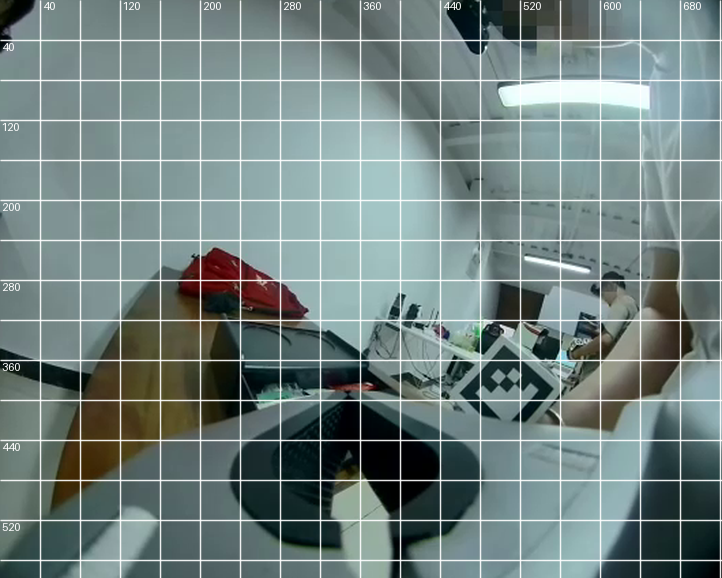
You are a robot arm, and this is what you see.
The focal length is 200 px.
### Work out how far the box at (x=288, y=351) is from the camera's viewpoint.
0.29 m

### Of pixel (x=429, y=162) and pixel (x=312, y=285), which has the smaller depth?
pixel (x=312, y=285)

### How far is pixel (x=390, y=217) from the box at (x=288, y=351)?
1.48 m

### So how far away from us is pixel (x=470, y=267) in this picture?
2.55 m

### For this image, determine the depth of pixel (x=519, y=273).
4.21 m

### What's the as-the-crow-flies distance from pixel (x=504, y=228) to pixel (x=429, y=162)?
2.57 m

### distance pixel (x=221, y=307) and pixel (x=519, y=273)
5.52 m

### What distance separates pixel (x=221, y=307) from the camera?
0.50 m

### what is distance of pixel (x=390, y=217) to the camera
1.57 m

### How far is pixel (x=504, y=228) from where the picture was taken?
3.41 m

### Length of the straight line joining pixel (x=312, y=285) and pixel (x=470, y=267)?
2.18 m

